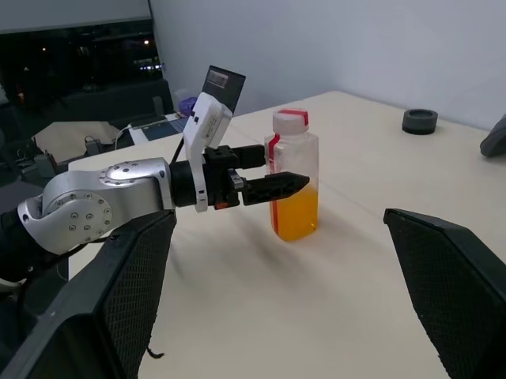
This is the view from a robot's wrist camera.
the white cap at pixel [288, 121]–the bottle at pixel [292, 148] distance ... 0.03 m
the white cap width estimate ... 0.04 m
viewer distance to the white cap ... 0.32 m
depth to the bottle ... 0.33 m
